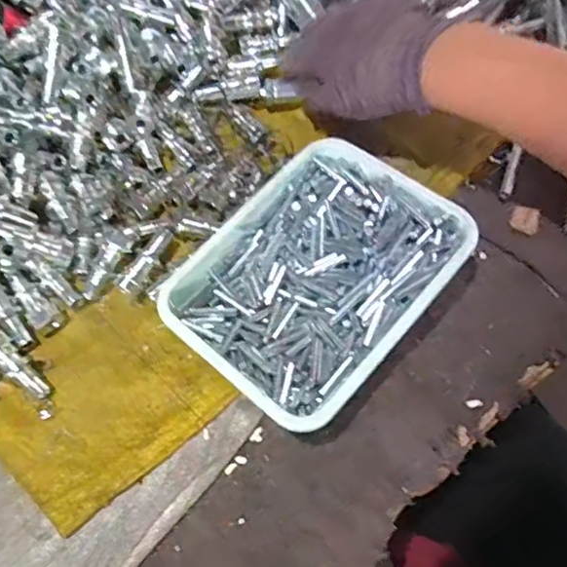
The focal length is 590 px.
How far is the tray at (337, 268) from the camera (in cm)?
37.1
